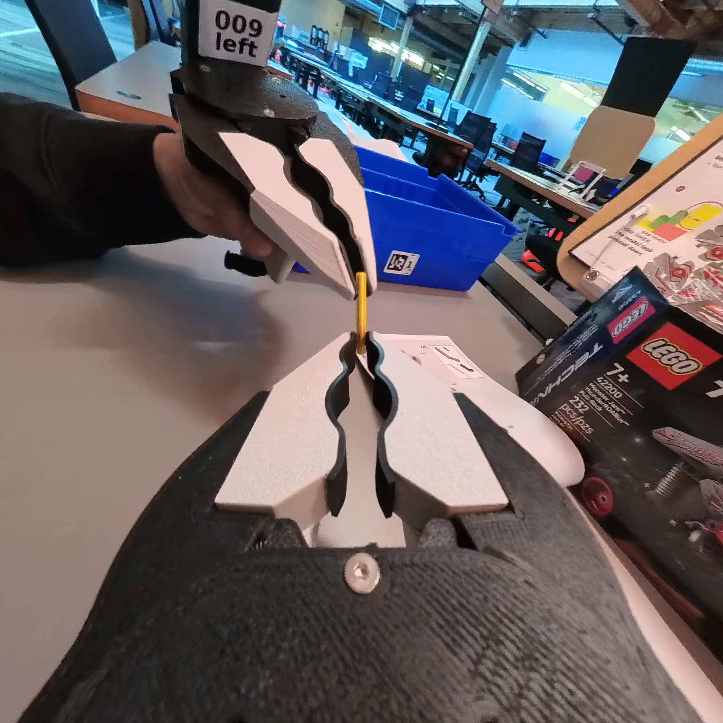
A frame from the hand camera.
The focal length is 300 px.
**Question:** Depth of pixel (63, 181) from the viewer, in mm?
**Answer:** 194 millimetres

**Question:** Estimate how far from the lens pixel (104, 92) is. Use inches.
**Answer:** 20.2 inches

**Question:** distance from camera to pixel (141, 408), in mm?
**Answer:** 179 millimetres

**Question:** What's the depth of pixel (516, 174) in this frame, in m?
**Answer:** 1.778 metres

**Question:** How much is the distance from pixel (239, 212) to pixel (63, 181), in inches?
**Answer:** 4.9 inches

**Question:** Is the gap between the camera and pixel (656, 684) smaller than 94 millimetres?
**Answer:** yes

